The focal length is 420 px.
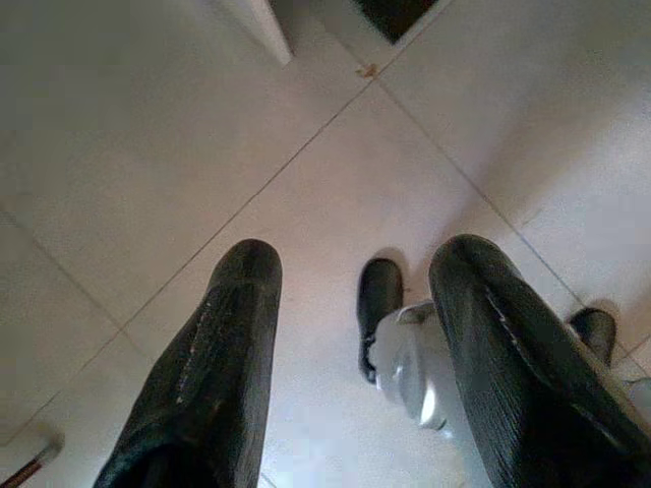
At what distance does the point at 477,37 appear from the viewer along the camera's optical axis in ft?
1.94

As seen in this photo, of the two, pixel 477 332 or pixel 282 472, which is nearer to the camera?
pixel 477 332

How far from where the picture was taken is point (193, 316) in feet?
0.23

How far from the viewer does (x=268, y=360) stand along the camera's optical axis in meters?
0.09

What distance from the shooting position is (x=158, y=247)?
2.071ft

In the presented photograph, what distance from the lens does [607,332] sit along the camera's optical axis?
1.963 feet

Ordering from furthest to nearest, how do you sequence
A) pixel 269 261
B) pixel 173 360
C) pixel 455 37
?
pixel 455 37 > pixel 269 261 > pixel 173 360

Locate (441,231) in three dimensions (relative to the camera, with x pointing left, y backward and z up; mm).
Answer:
(-168, -618, 18)

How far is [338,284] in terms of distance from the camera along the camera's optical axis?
62.9cm

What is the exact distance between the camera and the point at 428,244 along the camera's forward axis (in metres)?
0.62

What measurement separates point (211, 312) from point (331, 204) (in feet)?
1.83

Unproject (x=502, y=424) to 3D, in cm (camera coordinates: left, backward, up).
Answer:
(-2.8, -6.7, -3.0)

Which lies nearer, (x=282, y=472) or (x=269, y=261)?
(x=269, y=261)

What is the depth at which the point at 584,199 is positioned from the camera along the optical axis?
60.1cm

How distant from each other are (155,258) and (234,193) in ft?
0.52

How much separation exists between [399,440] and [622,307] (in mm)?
390

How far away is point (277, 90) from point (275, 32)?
105 mm

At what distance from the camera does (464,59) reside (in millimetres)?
594

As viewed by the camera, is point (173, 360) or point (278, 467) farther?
point (278, 467)

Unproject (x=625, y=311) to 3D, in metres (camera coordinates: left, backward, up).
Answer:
(-0.440, -0.612, -0.102)

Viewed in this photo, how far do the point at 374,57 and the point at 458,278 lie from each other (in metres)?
0.58

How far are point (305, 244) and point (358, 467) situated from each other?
361 millimetres

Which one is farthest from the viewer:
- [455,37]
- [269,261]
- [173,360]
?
[455,37]
